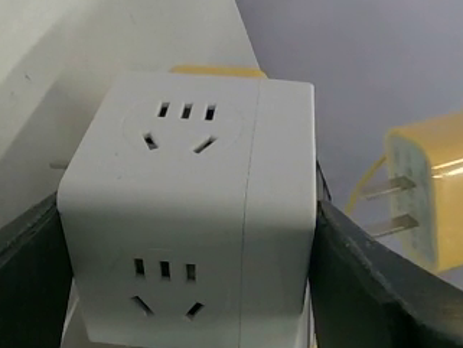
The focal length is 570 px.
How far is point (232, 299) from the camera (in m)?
0.135
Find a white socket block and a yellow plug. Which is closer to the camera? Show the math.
White socket block: pixel (186, 194), depth ≈ 12.4 cm
Yellow plug: pixel (456, 166), depth ≈ 15.0 cm
Compare the depths: 12.4 < 15.0
Answer: white socket block
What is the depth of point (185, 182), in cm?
12.7
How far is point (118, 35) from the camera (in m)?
0.245
